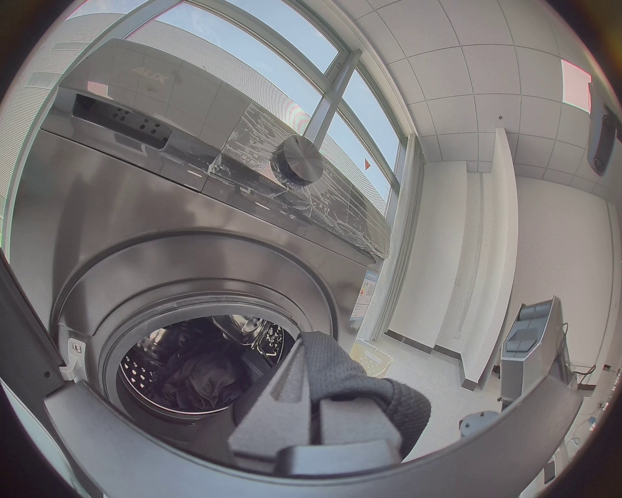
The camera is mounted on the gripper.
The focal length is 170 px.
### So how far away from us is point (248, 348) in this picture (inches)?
20 inches

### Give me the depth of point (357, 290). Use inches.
13 inches

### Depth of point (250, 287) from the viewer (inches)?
7 inches

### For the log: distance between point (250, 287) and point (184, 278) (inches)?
3 inches

